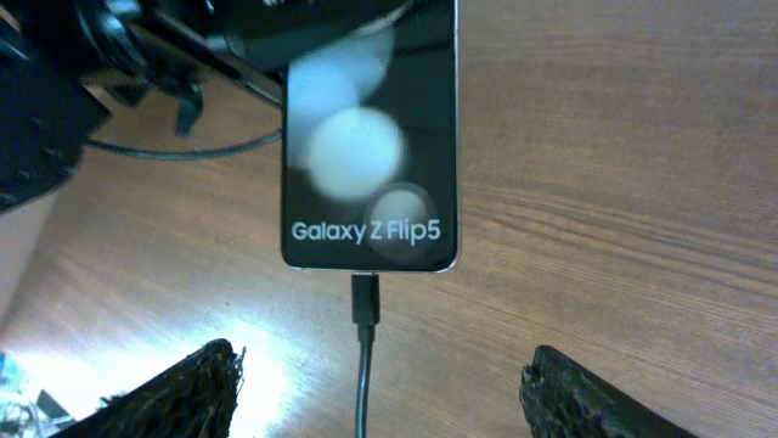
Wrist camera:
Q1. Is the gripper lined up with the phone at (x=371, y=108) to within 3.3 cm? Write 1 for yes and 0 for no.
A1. 0

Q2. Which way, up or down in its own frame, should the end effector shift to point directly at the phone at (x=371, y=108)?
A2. up

